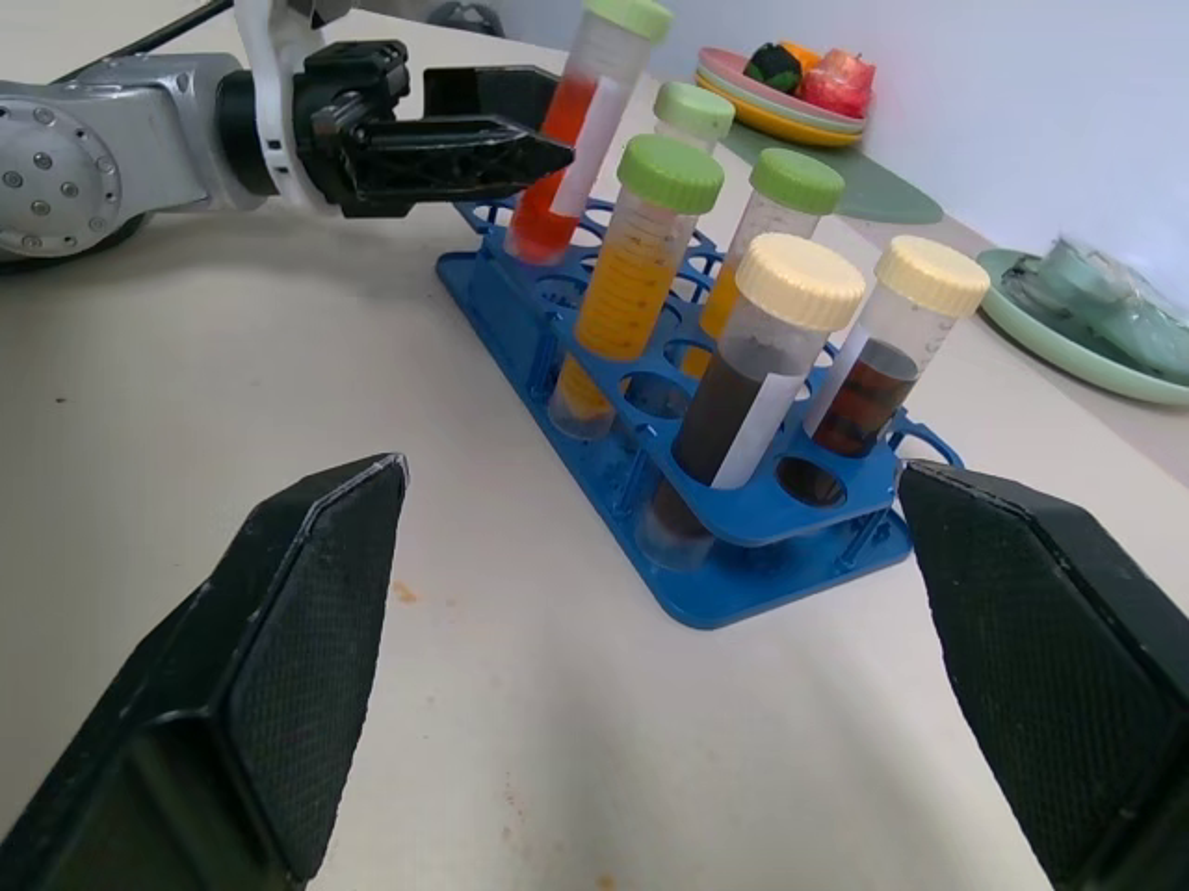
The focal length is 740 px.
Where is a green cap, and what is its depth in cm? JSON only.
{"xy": [666, 171], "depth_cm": 24.1}
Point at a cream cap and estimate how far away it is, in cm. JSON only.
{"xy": [790, 277], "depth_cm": 19.7}
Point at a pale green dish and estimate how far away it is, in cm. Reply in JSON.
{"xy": [1033, 335], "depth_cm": 50.7}
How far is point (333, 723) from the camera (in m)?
0.075
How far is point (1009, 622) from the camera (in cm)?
7.6
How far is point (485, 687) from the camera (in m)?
0.208
